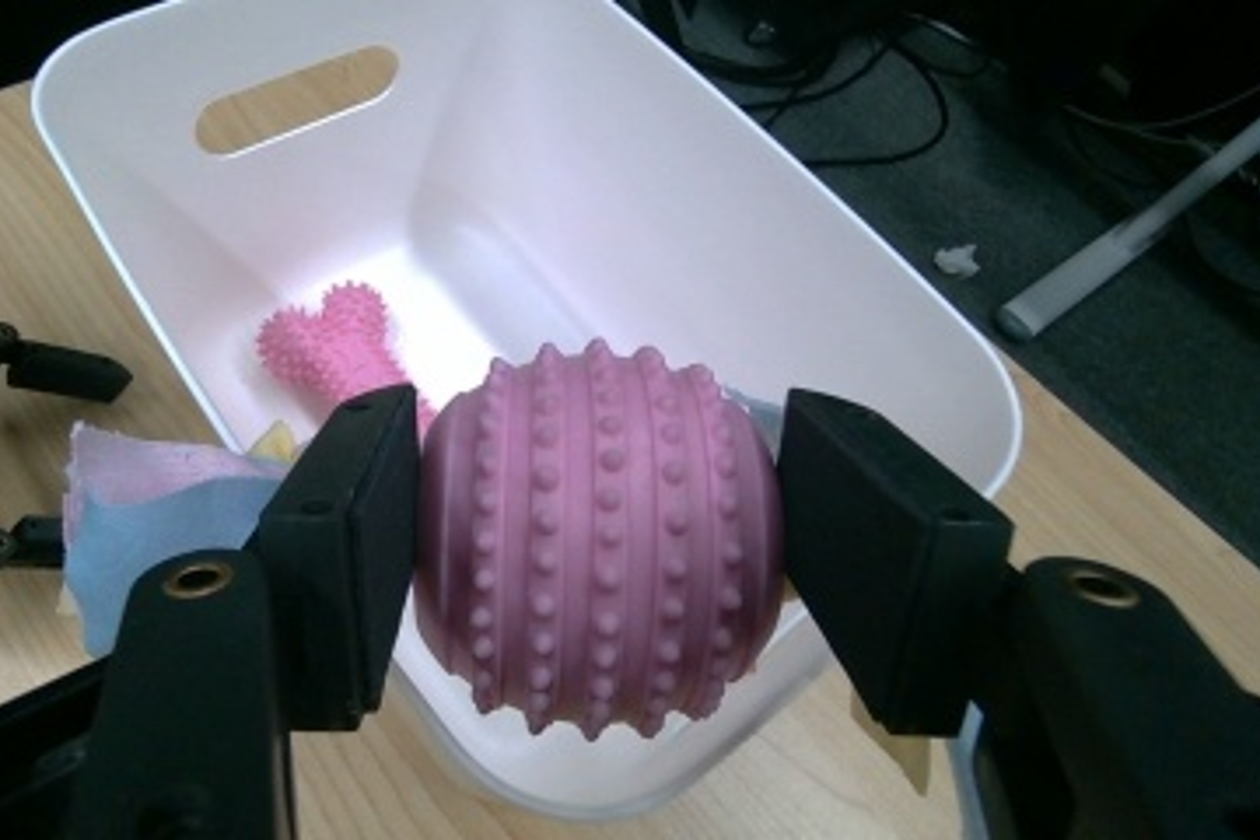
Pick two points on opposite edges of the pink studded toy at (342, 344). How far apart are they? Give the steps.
Real size ≈ 5.4 cm
Opposite edges: (272, 373), (392, 324)
Apparent size = √((392 - 272)² + (373 - 324)²) = 130 px
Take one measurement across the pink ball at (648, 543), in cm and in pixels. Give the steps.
Real size ≈ 4.5 cm
Opposite edges: (421, 529), (781, 552)
Apparent size = √((781 - 421)² + (552 - 529)²) = 361 px
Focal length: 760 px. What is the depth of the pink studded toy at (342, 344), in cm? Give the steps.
Distance from the camera = focal length · real size / apparent size = 760 · 5.4 / 130 = 31.6 cm
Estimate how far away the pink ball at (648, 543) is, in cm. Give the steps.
Distance from the camera = focal length · real size / apparent size = 760 · 4.5 / 361 = 9.5 cm
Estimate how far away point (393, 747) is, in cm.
27.7
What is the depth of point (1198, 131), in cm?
153.6
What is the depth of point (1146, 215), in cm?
136.2
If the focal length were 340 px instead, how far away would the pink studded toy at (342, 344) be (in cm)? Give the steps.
Distance from the camera = focal length · real size / apparent size = 340 · 5.4 / 130 = 14.1 cm
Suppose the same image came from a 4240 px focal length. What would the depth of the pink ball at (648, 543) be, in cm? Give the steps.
Distance from the camera = focal length · real size / apparent size = 4240 · 4.5 / 361 = 52.9 cm
